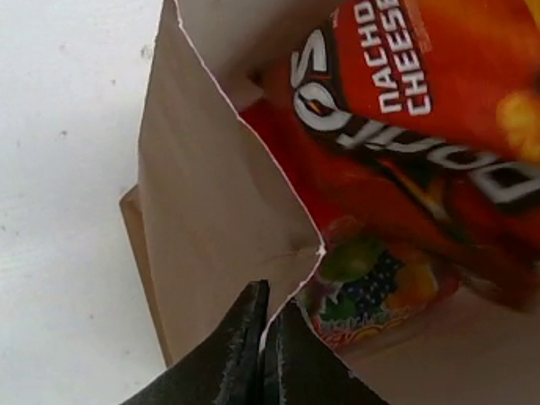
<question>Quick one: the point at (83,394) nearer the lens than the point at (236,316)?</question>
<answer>No</answer>
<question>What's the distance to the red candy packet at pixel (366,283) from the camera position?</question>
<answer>31.3 cm</answer>
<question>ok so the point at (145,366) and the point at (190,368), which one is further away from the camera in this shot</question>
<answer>The point at (145,366)</answer>
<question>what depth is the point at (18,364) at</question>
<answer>33.4 cm</answer>
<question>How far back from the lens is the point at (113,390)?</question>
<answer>34.4 cm</answer>
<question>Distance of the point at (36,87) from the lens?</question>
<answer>34.8 cm</answer>
